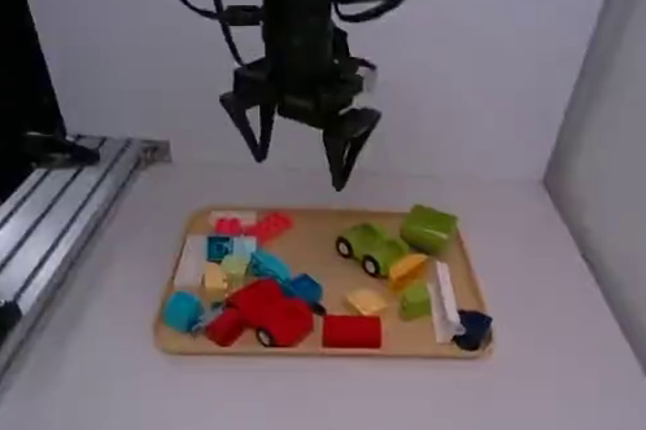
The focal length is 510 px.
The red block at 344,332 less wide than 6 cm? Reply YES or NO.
YES
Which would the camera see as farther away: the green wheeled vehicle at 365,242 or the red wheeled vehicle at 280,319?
the green wheeled vehicle
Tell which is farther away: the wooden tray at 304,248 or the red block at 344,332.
the wooden tray
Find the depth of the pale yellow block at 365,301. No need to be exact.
59 cm
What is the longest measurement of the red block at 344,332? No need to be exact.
6 cm
